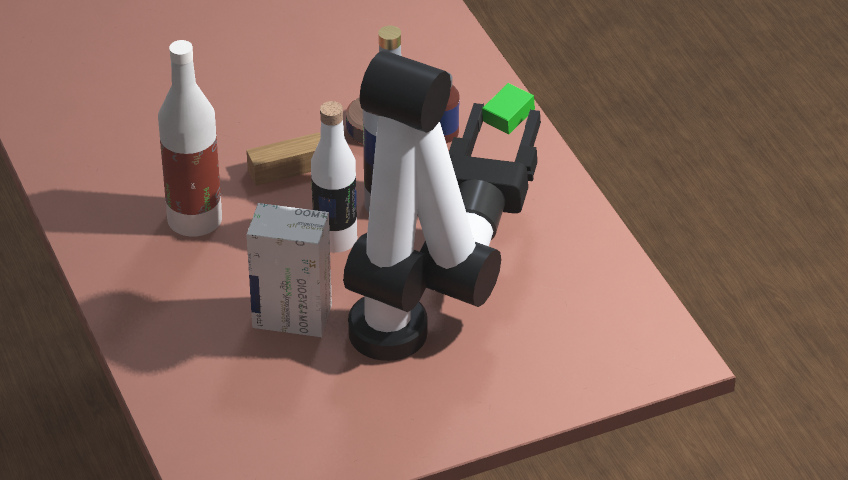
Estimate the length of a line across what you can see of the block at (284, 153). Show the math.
Real size ≈ 5.1 cm
Endpoints: (281, 141), (290, 176)
Size in the image = √((290 − 281)² + (176 − 141)²) = 36 px
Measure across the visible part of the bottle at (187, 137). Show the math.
Real size ≈ 7.5 cm
Endpoints: (160, 140), (215, 136)
Size in the image = √((215 − 160)² + (140 − 136)²) = 55 px
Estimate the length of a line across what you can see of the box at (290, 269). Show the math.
Real size ≈ 10.5 cm
Endpoints: (249, 271), (330, 268)
Size in the image = √((330 − 249)² + (271 − 268)²) = 81 px
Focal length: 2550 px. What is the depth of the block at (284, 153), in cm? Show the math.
Depth = focal length × real size / size in the image = 2550 × 5.1 / 36 = 361.2 cm
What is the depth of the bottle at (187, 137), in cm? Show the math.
Depth = focal length × real size / size in the image = 2550 × 7.5 / 55 = 347.7 cm
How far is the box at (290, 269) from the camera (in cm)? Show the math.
Depth = focal length × real size / size in the image = 2550 × 10.5 / 81 = 330.6 cm
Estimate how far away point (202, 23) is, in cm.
385.8
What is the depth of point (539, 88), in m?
4.876
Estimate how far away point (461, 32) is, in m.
3.842
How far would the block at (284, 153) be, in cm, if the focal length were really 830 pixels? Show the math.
Depth = focal length × real size / size in the image = 830 × 5.1 / 36 = 117.6 cm
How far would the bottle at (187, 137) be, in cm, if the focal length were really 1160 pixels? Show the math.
Depth = focal length × real size / size in the image = 1160 × 7.5 / 55 = 158.2 cm
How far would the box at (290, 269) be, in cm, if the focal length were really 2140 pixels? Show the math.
Depth = focal length × real size / size in the image = 2140 × 10.5 / 81 = 277.4 cm
